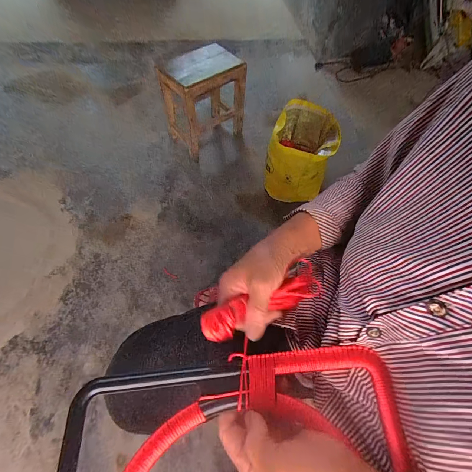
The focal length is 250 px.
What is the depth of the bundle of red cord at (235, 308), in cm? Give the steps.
Endpoints: (201, 331), (314, 276)
Actual size ≈ 15.0 cm
Size in pixels = √((314 - 201)² + (331 - 276)²) = 126 px
Distance from the camera = focal length · actual size / size in pixels = 250 · 15.0 / 126 = 29.8 cm
